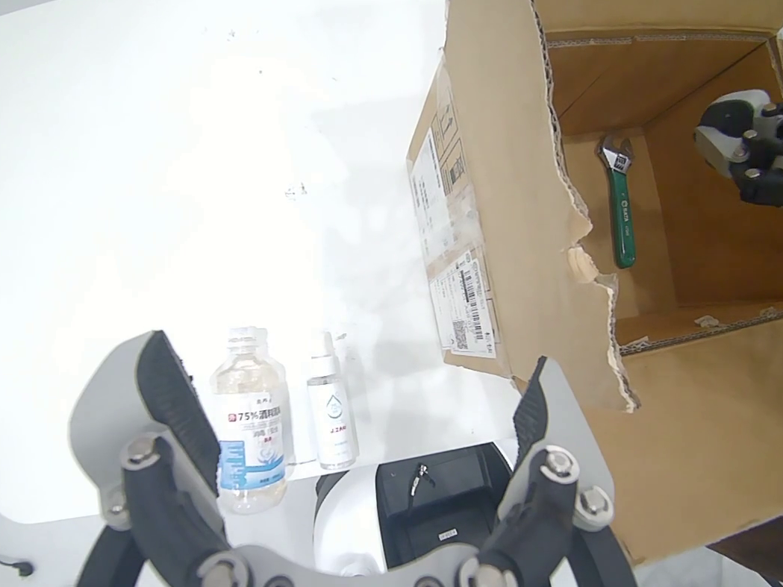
Question: To move the larger bottle located at (246, 384) away from the middle of the image, do I slide it right or left?
Answer: left

Question: From the camera's angle, does the larger bottle located at (246, 384) head right if it's pushed at the green wrench located at (618, 159)?
Answer: yes

Question: If the arm adds an item to the left end of the row formed by the small spray bottle located at (336, 436) and the green wrench located at (618, 159), which one does it go next to, the small spray bottle located at (336, 436) or the green wrench located at (618, 159)?
Answer: the small spray bottle

Question: After mirroring the image top-to-bottom, which would appear higher, the green wrench located at (618, 159) or the small spray bottle located at (336, 436)?
Answer: the small spray bottle

Question: If a waterline drawn on the image rose steadily from its bottom edge, which of the green wrench located at (618, 159) or the small spray bottle located at (336, 436) would it reach last?
Answer: the green wrench

